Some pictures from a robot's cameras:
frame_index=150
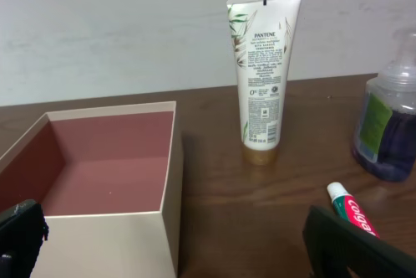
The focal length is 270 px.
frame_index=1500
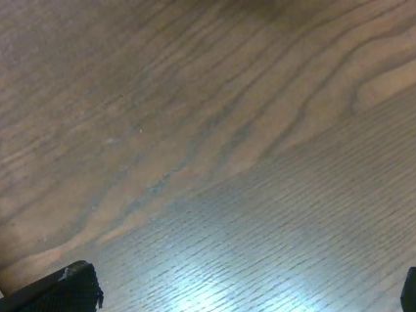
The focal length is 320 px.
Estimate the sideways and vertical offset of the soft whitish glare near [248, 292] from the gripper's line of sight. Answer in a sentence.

Before approaching the soft whitish glare near [248, 292], the arm must first move 0.002 meters right and 0.122 meters down.

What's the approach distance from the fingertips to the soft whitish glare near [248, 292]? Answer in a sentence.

The fingertips would come level with the soft whitish glare near [248, 292] after a forward move of 0.122 meters.

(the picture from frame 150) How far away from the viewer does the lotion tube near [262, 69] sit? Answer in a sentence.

From where the picture was taken, the lotion tube near [262, 69] is about 0.308 meters away.

